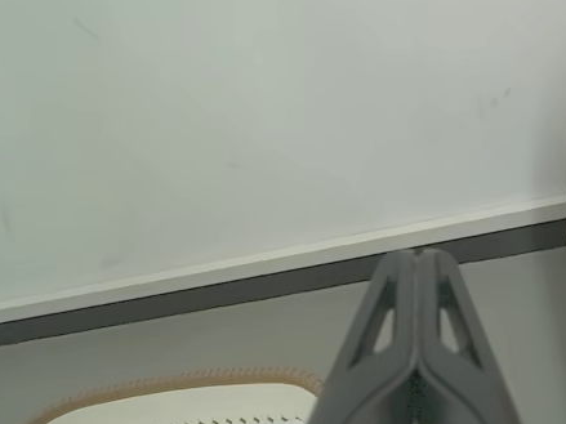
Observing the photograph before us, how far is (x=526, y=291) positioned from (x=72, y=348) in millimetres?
587

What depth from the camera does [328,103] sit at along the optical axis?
646 millimetres

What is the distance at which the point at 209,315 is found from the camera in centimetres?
83.7

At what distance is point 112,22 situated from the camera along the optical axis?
2.084 ft

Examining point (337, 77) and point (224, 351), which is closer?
point (337, 77)

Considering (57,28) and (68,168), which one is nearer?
(57,28)

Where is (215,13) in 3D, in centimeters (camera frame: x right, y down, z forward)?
(-6.0, -18.4, 61.1)

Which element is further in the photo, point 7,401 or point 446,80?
point 7,401

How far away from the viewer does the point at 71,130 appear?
2.355 feet

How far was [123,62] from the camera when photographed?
0.658 metres

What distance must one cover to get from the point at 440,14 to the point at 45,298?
0.611 meters

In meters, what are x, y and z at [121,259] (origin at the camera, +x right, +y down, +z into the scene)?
(-0.192, 0.058, 0.823)

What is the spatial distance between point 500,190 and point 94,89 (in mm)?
435

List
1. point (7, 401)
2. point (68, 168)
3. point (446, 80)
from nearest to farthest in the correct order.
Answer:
point (446, 80), point (68, 168), point (7, 401)

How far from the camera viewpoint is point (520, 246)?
70.5 centimetres

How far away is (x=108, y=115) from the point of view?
69.8 centimetres

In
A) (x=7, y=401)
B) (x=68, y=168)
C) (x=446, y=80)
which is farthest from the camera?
(x=7, y=401)

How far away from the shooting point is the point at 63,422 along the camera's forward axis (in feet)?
1.882

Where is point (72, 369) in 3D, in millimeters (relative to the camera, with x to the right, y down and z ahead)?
(-259, 199, 856)

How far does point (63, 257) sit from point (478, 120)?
1.729 ft

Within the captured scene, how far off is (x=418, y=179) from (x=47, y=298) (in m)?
0.504

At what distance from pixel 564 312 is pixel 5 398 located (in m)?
0.687

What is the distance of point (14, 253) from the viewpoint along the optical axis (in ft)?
2.767
